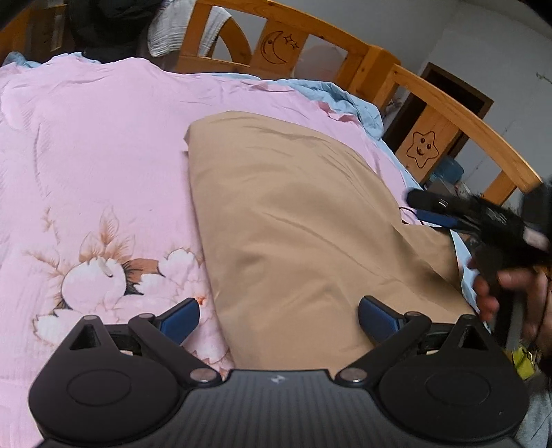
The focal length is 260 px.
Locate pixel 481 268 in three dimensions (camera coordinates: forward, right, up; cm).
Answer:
(19.4, 20.3, -3.2)

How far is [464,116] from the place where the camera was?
16.36 inches

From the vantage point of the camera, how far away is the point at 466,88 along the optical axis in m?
1.721

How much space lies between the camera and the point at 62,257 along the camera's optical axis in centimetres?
14.1

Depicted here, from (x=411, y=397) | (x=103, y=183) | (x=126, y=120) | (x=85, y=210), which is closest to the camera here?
(x=411, y=397)

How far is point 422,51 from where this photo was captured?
1.948 meters

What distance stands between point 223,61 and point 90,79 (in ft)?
1.122

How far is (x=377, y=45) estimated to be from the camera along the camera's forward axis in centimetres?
189.0

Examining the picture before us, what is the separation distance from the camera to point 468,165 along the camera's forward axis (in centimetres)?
190.3

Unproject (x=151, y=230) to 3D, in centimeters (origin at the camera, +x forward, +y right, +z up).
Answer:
(19.3, -10.4, 0.6)

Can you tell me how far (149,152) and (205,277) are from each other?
171 millimetres

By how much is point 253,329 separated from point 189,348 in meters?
0.048

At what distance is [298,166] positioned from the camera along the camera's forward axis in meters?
0.211

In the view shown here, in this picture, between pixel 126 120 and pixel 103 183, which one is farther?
pixel 126 120

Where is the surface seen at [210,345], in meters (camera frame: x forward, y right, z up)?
(0.149, -0.043, -0.070)

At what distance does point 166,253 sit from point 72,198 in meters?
0.110

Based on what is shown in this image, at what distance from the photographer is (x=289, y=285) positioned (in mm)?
139

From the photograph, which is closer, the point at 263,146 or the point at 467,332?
the point at 467,332

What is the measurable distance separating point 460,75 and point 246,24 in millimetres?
2173

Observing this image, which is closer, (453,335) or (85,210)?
(453,335)

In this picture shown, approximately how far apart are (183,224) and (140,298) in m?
0.078

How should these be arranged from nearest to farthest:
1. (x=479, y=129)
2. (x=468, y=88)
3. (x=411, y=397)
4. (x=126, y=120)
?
(x=411, y=397), (x=126, y=120), (x=479, y=129), (x=468, y=88)

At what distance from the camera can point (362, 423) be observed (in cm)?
4.1
